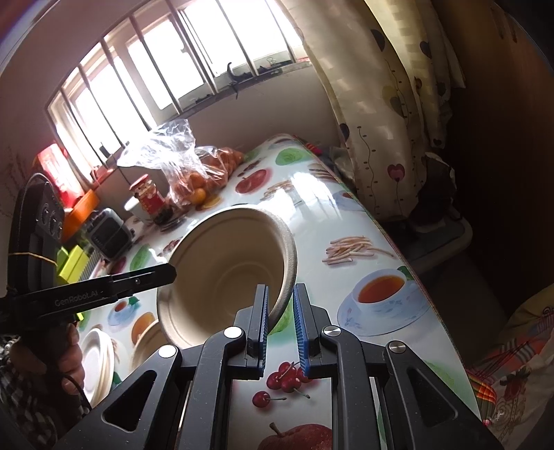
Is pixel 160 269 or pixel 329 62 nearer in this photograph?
pixel 160 269

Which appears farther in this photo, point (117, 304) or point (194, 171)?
point (194, 171)

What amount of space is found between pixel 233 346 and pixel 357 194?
512 mm

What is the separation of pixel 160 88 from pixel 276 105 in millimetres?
450

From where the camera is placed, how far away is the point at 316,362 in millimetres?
67

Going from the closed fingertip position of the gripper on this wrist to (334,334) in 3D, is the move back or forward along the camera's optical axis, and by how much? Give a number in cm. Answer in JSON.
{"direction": "back", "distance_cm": 5.3}

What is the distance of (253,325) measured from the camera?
0.279 ft

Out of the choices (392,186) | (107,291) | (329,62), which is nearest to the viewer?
(107,291)

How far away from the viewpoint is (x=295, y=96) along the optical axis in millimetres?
587

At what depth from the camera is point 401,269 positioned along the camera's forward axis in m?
0.199

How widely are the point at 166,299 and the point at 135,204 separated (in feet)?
1.566

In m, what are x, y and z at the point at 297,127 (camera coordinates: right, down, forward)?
(0.072, -0.366, 0.657)

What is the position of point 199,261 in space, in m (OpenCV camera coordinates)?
(-0.075, 0.025, 0.199)

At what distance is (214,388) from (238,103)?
0.721m

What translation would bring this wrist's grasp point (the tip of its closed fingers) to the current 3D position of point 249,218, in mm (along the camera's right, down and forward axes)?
(-25, -51, 55)

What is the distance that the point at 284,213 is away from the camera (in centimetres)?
33.9

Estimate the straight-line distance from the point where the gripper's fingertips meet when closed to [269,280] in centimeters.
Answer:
5.2

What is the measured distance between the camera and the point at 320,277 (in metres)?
0.234

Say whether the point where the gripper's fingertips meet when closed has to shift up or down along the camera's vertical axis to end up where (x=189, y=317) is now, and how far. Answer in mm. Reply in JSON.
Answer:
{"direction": "down", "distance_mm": 34}

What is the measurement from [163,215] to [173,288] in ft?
1.344

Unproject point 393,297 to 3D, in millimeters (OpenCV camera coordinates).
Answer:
(114, 60, 179)

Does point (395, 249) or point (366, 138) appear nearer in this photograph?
point (395, 249)

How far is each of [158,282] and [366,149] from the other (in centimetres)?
46.5

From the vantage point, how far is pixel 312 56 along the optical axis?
349 millimetres

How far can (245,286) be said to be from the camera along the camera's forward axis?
18.9 centimetres

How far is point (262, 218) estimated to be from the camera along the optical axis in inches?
6.80

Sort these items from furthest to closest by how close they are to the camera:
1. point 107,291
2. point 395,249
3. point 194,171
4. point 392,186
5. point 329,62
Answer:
point 194,171 > point 392,186 > point 329,62 > point 395,249 > point 107,291
